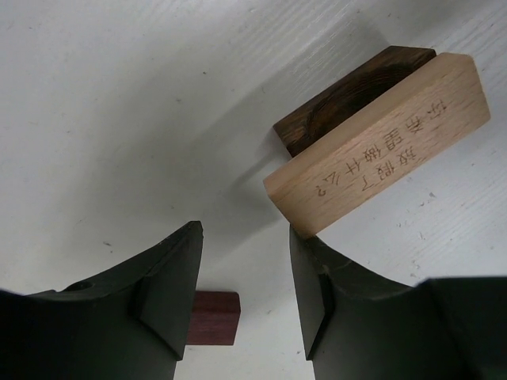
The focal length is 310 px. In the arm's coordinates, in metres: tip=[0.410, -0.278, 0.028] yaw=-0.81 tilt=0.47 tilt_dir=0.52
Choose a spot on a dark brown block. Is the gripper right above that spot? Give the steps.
Dark brown block: pixel (360, 87)
Where the gripper would land: (242, 219)
Gap right in the picture ≈ 0.047 m
Gap up in the picture ≈ 0.065 m
Picture right, in the arm's axes = (cos(yaw), sin(yaw)) = (cos(-0.81), sin(-0.81)) = (0.689, -0.724)
Picture up, in the arm's axes = (-sin(yaw), cos(yaw)) = (0.724, 0.689)
Move = gap right × picture right + gap up × picture up = 0.047 × (0.689, -0.724) + 0.065 × (0.724, 0.689) = (0.079, 0.011) m
New position = tip + move = (0.410, -0.278) + (0.079, 0.011) = (0.489, -0.267) m
Length of the move = √(0.079² + 0.011²) = 0.080 m
Lined up (within 0.02 m)? 0.080 ≥ 0.02, so no
